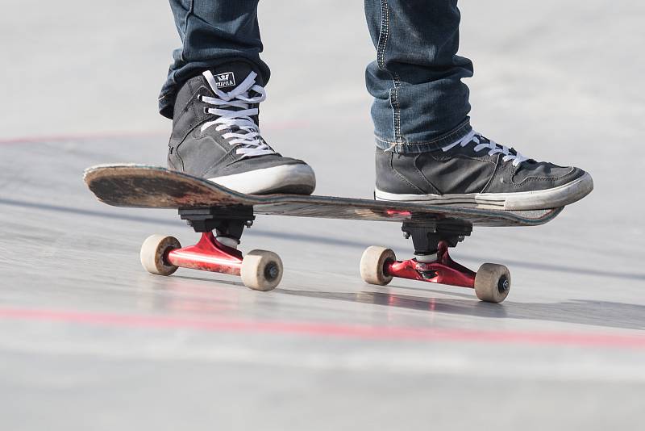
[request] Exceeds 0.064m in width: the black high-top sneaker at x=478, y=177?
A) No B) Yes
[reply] B
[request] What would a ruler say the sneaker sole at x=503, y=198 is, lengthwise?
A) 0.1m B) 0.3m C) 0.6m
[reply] B
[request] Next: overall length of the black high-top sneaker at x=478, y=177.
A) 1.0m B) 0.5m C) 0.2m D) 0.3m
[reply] D
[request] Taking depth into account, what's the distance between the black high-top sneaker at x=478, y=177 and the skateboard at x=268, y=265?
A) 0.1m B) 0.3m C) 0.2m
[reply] B
